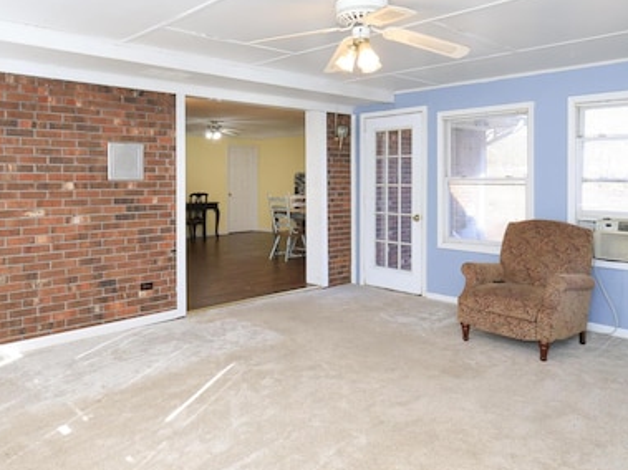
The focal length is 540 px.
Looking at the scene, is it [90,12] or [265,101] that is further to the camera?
[265,101]

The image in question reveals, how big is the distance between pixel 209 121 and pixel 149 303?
5166 millimetres

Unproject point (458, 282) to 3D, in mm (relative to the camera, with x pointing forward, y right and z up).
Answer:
(5508, 1385, -441)

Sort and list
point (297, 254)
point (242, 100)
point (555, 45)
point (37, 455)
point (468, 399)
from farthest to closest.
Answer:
point (297, 254) > point (242, 100) > point (555, 45) > point (468, 399) > point (37, 455)

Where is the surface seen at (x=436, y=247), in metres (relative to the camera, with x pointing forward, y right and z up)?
(5.62, 1.21, -0.11)

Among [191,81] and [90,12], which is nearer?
[90,12]

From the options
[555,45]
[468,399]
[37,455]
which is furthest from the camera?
[555,45]

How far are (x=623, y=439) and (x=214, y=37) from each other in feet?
10.4

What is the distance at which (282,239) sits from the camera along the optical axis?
402 inches

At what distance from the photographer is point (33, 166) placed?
376 cm

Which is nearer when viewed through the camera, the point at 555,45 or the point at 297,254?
the point at 555,45

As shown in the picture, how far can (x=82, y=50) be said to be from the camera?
133 inches

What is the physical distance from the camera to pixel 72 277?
4046mm

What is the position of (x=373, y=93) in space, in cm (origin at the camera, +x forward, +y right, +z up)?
(557, 60, 147)

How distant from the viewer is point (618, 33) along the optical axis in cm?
357

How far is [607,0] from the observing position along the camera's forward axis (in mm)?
2885

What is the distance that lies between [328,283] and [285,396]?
3062 mm

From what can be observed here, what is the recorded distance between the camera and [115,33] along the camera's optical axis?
3.29 meters

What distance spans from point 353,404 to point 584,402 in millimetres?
1285

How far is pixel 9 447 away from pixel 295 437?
134cm

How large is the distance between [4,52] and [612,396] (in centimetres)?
428

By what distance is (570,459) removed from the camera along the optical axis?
2638 mm

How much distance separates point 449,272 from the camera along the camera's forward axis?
219 inches
